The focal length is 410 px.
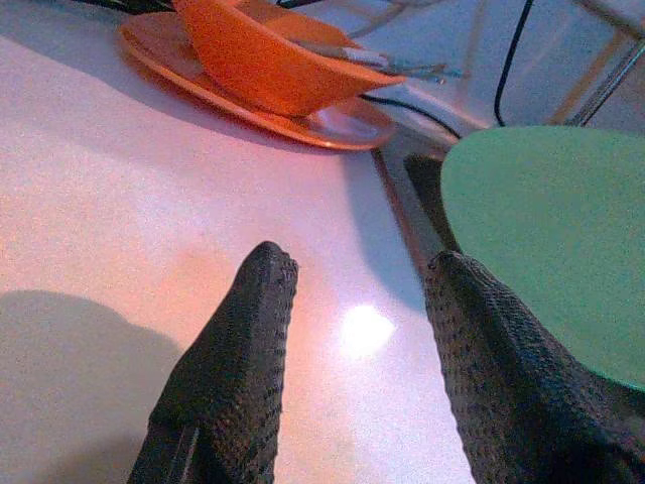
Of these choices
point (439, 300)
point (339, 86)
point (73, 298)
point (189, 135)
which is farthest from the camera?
point (339, 86)

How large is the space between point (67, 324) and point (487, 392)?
0.11m

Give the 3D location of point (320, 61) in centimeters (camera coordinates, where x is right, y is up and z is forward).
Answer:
(-0.2, 10.6, 23.0)

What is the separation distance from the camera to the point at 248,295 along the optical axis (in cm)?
7.7

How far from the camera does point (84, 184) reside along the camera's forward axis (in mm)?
157

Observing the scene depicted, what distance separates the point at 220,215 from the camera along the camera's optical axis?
0.18 metres

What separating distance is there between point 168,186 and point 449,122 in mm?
433

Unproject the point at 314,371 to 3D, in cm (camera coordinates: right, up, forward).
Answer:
(-0.3, -4.2, 13.8)

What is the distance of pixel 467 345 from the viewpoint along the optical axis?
75 millimetres

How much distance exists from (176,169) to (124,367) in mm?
110

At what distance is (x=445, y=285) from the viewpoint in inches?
3.51

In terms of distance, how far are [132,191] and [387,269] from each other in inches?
4.88

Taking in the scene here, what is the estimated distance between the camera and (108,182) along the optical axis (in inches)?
6.48

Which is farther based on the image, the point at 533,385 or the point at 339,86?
the point at 339,86

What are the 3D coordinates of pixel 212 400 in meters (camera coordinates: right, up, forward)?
(-0.016, -0.022, 0.058)

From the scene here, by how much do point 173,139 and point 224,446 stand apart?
0.19 metres

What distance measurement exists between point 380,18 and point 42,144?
16.02 inches

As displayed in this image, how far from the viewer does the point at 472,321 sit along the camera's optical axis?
74 millimetres

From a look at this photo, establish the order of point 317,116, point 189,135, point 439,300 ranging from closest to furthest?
point 439,300
point 189,135
point 317,116

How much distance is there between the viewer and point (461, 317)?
7.9cm

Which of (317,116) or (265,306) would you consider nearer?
(265,306)

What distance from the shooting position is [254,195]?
0.677ft

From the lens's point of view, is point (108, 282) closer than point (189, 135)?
Yes
